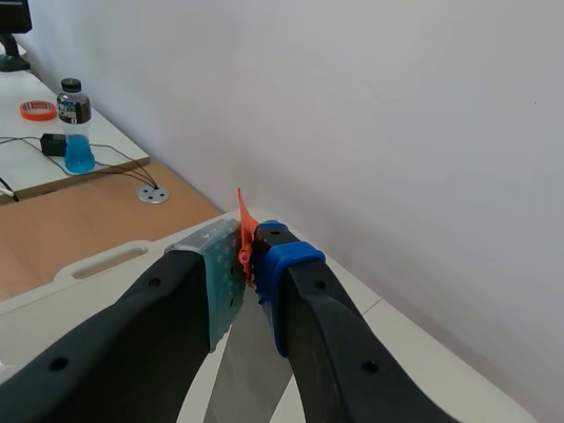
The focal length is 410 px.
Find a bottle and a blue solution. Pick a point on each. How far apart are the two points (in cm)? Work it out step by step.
Bottle: pixel (74, 104), depth ~ 89.5 cm
Blue solution: pixel (78, 157), depth ~ 99.2 cm
Gap across the image ~ 10.7 cm
Depth gap = 99.2 - 89.5 = 9.7 cm
Distance = sqrt(gap across the image**2 + depth gap**2) = sqrt(10.7**2 + 9.7**2) = 14.4 cm
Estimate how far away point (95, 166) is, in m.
1.027
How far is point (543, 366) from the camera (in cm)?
61.5
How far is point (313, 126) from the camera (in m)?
0.748
